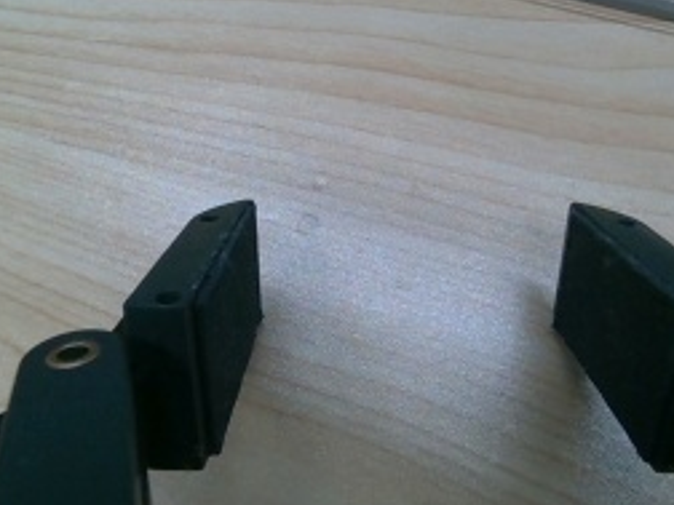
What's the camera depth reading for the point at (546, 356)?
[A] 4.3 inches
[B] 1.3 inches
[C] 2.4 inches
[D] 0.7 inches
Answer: [A]
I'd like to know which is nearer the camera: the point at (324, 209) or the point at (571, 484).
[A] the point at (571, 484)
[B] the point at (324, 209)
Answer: [A]
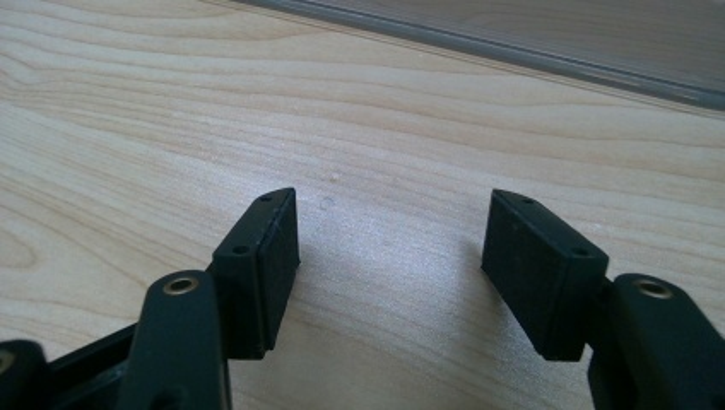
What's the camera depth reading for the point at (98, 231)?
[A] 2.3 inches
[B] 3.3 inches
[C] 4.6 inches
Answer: [C]
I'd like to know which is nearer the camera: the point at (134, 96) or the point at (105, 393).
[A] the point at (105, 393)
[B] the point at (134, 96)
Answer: [A]
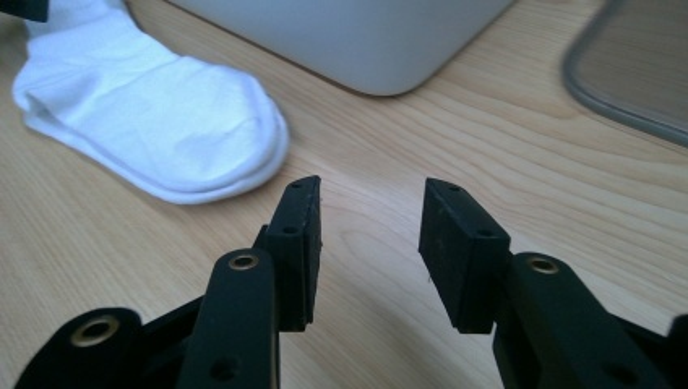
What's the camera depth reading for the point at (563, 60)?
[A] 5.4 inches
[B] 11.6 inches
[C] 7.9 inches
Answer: [C]
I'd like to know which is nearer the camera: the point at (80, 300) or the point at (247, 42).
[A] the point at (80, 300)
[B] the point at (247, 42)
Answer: [A]
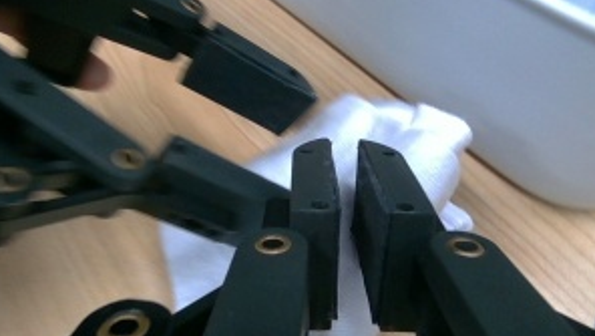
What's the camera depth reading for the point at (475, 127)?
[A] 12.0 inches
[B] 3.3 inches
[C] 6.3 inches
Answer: [C]
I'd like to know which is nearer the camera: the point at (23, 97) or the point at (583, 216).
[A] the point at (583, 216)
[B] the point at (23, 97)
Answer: [B]
